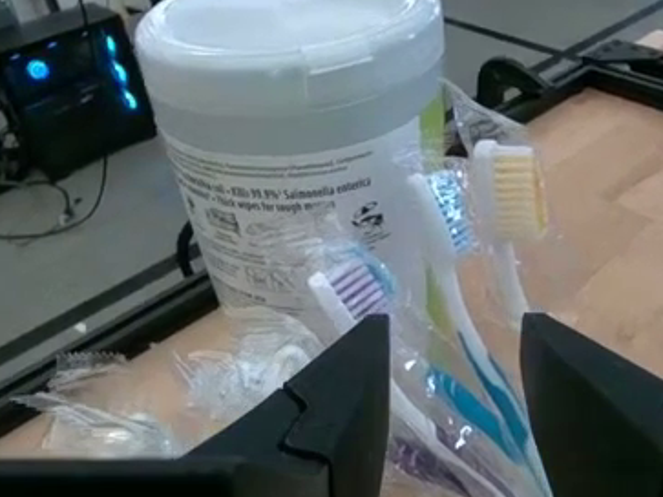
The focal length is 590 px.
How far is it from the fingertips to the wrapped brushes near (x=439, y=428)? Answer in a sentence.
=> The Euclidean distance from the gripper fingertips to the wrapped brushes near (x=439, y=428) is 3.6 in.
